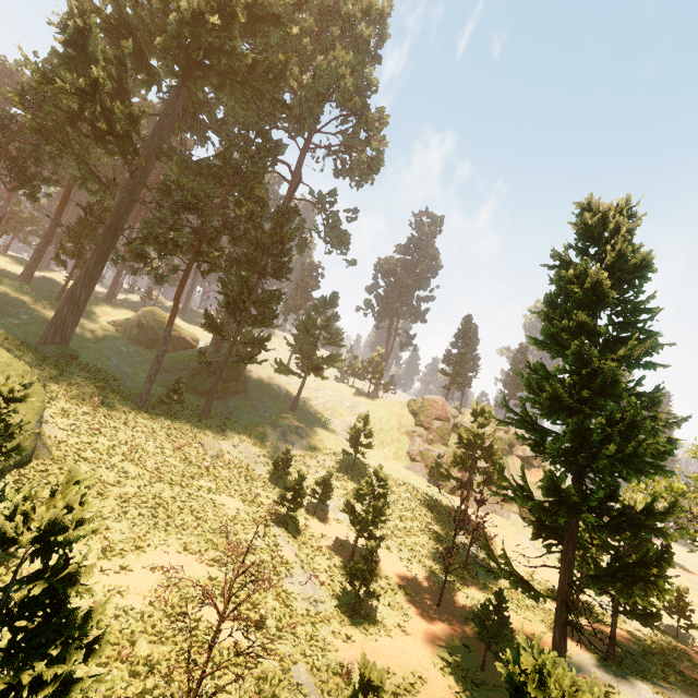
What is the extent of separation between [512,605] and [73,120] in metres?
48.0

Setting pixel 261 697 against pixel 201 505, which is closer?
pixel 261 697

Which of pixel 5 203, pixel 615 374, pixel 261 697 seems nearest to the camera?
pixel 261 697

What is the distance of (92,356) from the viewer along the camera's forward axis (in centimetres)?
3434

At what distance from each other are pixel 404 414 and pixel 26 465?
4202 centimetres

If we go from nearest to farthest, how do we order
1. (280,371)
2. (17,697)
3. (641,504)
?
(17,697) < (641,504) < (280,371)

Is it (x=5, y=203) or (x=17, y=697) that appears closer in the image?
(x=17, y=697)

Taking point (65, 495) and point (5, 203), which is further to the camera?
point (5, 203)

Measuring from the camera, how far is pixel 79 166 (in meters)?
34.1

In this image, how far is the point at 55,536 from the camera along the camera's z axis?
446cm

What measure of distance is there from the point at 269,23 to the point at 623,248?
40074mm

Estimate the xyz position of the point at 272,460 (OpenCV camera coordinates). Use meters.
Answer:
(-7.30, 10.62, 33.16)

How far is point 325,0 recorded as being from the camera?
1624 inches

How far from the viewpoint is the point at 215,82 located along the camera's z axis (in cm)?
3638

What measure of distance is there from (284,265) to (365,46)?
26324 millimetres

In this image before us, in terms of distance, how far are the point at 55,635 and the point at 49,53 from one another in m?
42.7

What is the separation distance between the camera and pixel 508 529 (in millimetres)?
37031

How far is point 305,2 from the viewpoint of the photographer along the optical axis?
40.9 meters

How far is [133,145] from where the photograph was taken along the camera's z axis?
28219mm

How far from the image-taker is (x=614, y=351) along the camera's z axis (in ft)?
57.9

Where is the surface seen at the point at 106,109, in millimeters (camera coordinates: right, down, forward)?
(-18643, -18392, 26812)

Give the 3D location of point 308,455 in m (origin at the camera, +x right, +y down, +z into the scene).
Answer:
(-4.23, 11.00, 36.09)

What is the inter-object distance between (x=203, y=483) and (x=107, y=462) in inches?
225
